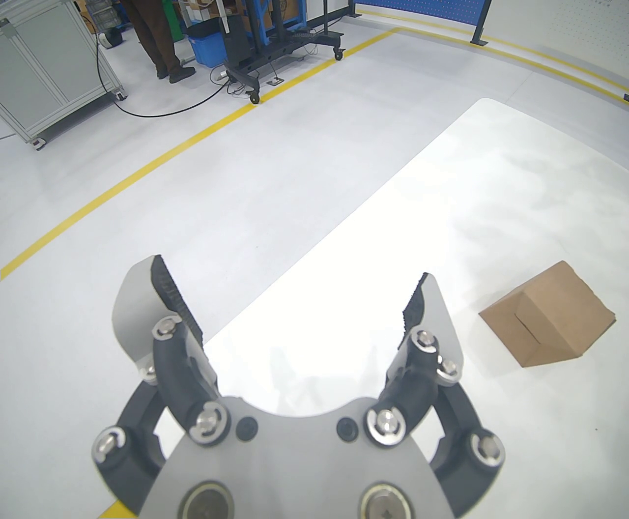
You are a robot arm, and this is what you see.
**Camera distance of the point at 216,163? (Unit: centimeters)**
approximately 147.4cm

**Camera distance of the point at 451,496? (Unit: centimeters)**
approximately 5.3cm

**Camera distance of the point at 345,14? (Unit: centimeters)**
approximately 268.5cm

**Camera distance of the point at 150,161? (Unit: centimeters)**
approximately 153.5cm

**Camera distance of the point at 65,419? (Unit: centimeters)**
approximately 77.7cm

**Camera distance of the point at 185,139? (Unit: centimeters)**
approximately 163.6cm

